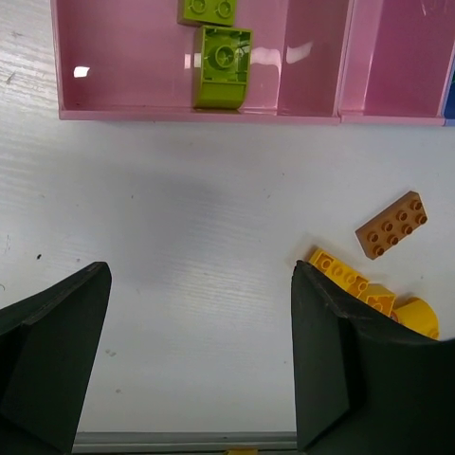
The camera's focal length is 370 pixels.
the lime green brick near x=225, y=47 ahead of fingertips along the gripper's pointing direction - 15 centimeters
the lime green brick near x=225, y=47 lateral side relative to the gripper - right
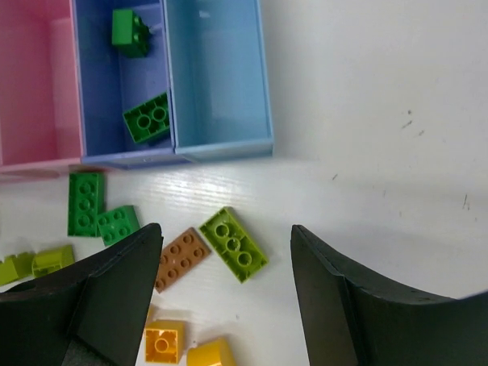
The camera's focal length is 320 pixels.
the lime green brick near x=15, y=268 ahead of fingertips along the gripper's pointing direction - 5 centimeters
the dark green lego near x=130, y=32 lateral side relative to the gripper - left
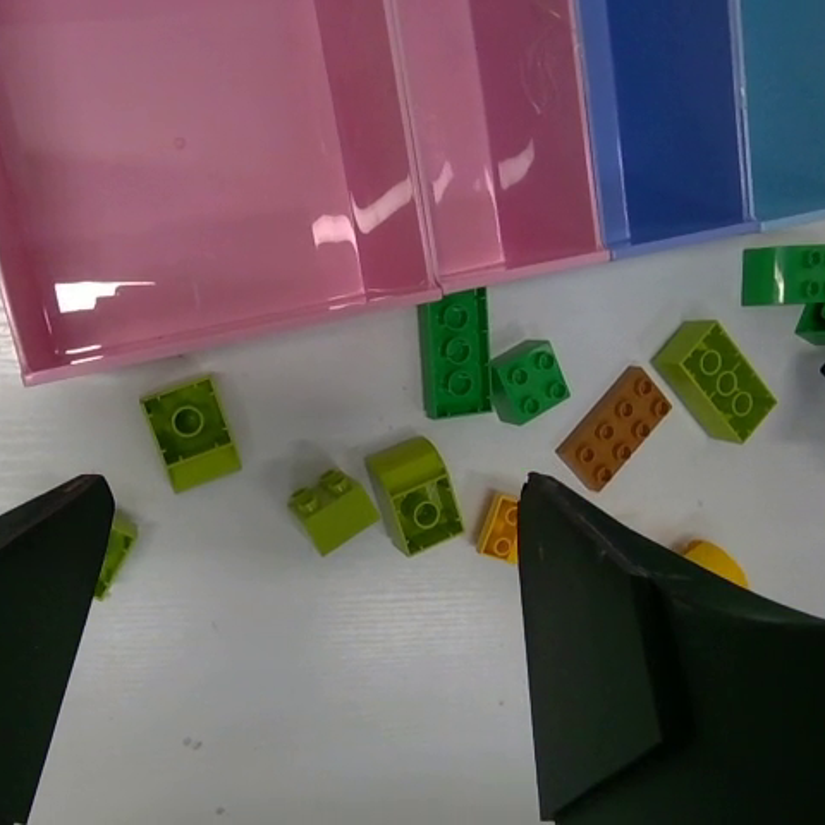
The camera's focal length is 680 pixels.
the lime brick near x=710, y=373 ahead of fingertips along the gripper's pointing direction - 16 centimeters
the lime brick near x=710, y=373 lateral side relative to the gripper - right
